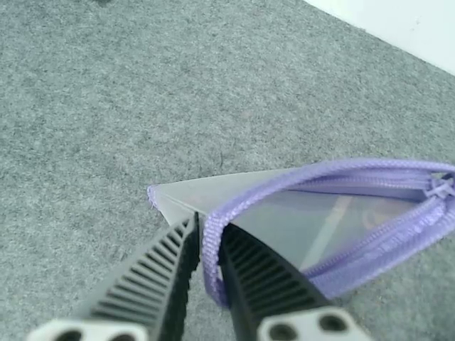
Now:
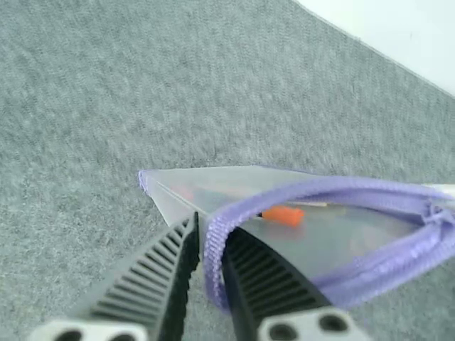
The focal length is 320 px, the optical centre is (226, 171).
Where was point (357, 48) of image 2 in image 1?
[362, 37]
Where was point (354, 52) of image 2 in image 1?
[359, 42]
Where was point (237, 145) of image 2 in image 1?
[243, 150]
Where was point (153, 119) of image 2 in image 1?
[158, 130]
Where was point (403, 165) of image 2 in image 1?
[415, 158]
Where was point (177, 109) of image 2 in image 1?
[181, 117]
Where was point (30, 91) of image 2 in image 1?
[37, 111]
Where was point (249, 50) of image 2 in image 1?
[250, 51]
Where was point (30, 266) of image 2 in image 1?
[49, 285]
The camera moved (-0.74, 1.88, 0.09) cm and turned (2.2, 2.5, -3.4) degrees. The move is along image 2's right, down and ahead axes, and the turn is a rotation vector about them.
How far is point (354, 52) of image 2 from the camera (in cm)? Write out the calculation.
Same point in image 1: (359, 42)
Lens distortion: small
Without the rotation = (359, 42) rotated by (-2.2, -2.5, 3.4) degrees = (348, 66)
Shift in y = 66 - 52 = 14 px
Pixels from centre = 66 - 171 = -105 px
Depth = (focal length * move down - pixels from centre * move ahead) / shift = (320 * 1.88 - (-105) * 0.09) / 14 = (601.6 - (-9.45)) / 14 = 611.05 / 14 = 43.6 cm
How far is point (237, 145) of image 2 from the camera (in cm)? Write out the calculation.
Same point in image 1: (243, 150)
Lens distortion: small
Without the rotation = (243, 150) rotated by (-2.2, -2.5, 3.4) degrees = (230, 163)
Shift in y = 163 - 145 = 18 px
Pixels from centre = 163 - 171 = -8 px
Depth = (focal length * move down - pixels from centre * move ahead) / shift = (320 * 1.88 - (-8) * 0.09) / 18 = (601.6 - (-0.72)) / 18 = 602.32 / 18 = 33.5 cm
